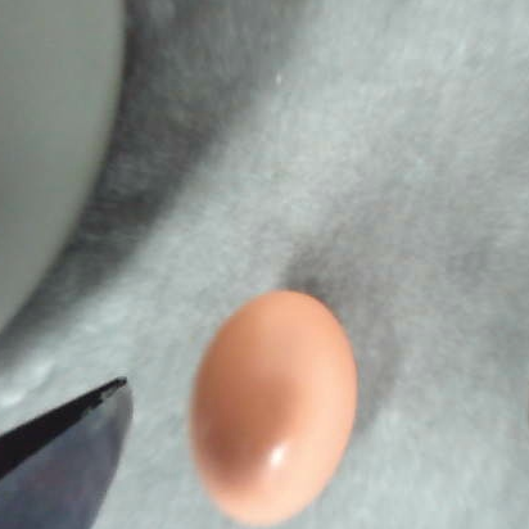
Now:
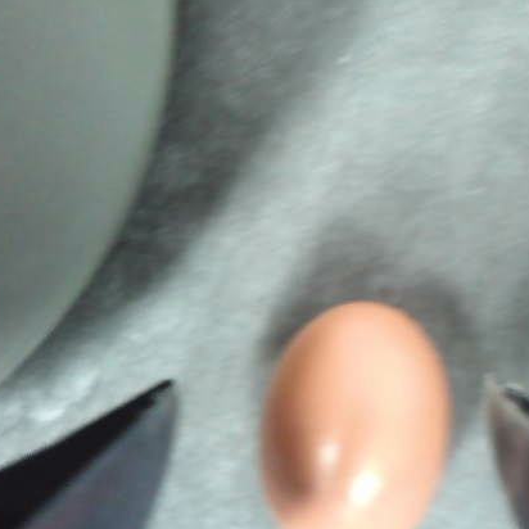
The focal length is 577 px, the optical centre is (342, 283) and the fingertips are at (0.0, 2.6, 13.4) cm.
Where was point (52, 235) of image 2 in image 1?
[7, 233]
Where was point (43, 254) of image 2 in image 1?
out of view
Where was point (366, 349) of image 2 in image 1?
[283, 331]
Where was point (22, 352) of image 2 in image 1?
out of view
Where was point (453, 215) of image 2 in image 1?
[371, 215]
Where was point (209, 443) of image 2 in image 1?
[154, 423]
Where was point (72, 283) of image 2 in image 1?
[27, 277]
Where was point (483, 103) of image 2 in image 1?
[397, 118]
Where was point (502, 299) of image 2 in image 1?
[411, 289]
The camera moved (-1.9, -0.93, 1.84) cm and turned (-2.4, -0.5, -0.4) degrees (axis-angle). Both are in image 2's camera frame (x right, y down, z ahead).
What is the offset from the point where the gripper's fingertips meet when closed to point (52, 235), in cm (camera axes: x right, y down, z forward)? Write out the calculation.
Match in image 1: (7, 233)
Lens distortion: small
With the camera's turn undone = (7, 233) rotated by (2.4, 0.5, 0.4) degrees = (13, 207)
Shift in x = 13 − 52 = -39 px
Pixels from centre = 13 − 342 = -329 px
Depth = (focal length × move right − pixels from centre × move ahead) / shift = (577 × (-1.9) − (-329) × 1.84) / (-39) = (-1096.3 − (-605.36)) / (-39) = -490.94 / (-39) = 12.6 cm
Right of the camera = (x − centre x) × depth / focal length = (52 − 342) × 12.6 / 577 = -6.3 cm
Down from the camera = (y − centre y) × depth / focal length = (235 − 283) × 12.6 / 577 = -1.0 cm
Offset = (right, down, depth) − fingertips = (-6.3, -1.0, 12.6) − (0.0, 2.6, 13.4) = (-6.3, -3.6, -0.8) cm
Would closing now pinch that exact spot? no
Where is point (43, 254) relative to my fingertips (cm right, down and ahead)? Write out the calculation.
Match in image 1: out of view, so can't triangulate
Depth ≈ 11.8 cm
Right of the camera = (x − centre x) × depth / focal length = (43 − 342) × 11.8 / 577 = -6.1 cm
Down from the camera = (y − centre y) × depth / focal length = (254 − 283) × 11.8 / 577 = -0.6 cm
Offset = (right, down, depth) − fingertips = (-6.1, -0.6, 11.8) − (0.0, 2.6, 13.4) = (-6.1, -3.2, -1.6) cm
Would closing now pinch that exact spot? no
